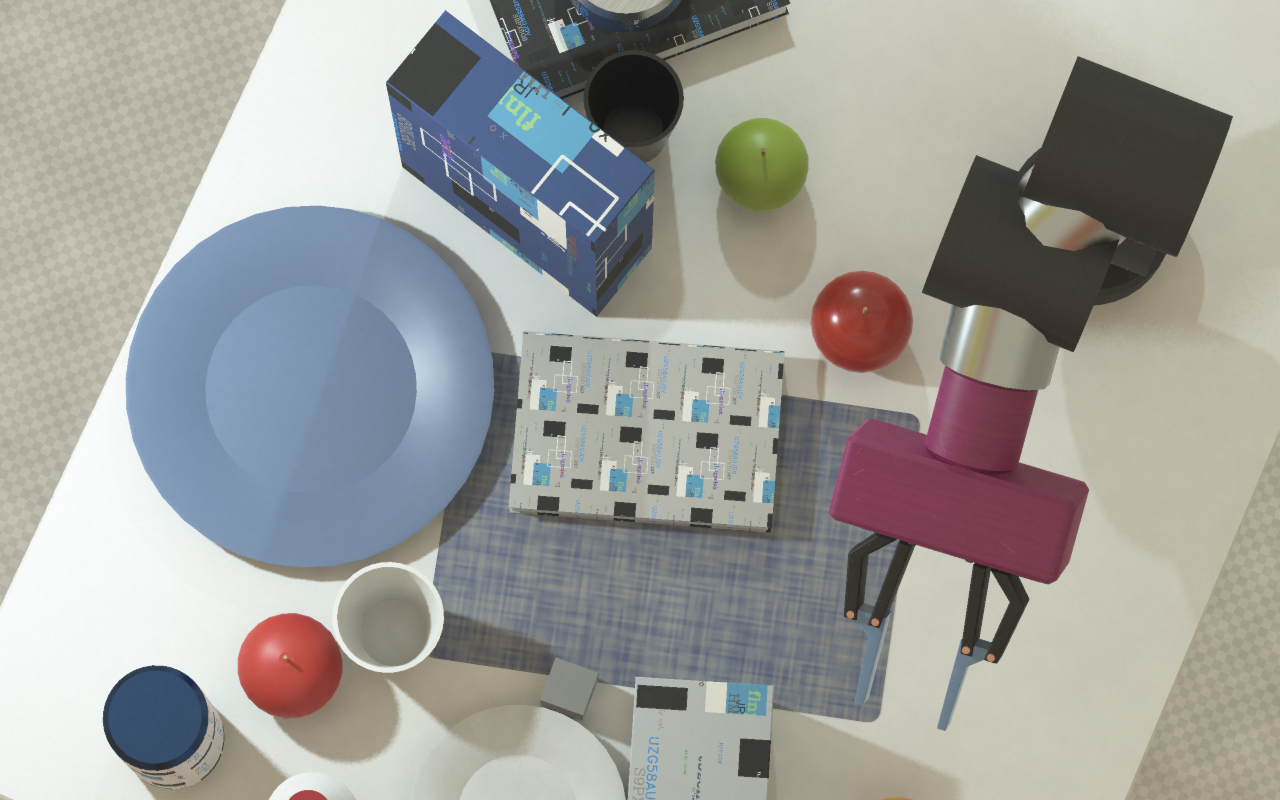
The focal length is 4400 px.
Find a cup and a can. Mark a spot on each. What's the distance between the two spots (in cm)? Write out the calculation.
Cup: at (388, 617), depth ≈ 286.7 cm
Can: at (163, 727), depth ≈ 273.5 cm
Gap in the image plane ≈ 14.6 cm
Depth gap = 286.7 − 273.5 = 13.2 cm
Straight-line distance = √(gap in the image plane² + depth gap²) = √(14.6² + 13.2²) = 19.7 cm
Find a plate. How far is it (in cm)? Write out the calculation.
Position in the image: (309, 386)
Opposite edges: (228, 549), (390, 223)
Size in pixels = √((390 − 228)² + (549 − 223)²) = 364 px
Real size ≈ 24.1 cm
Depth = focal length × real size / size in pixels = 4400 × 24.1 / 364 = 291.3 cm
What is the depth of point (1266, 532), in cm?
384.3
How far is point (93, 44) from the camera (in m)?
3.92
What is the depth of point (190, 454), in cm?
288.0
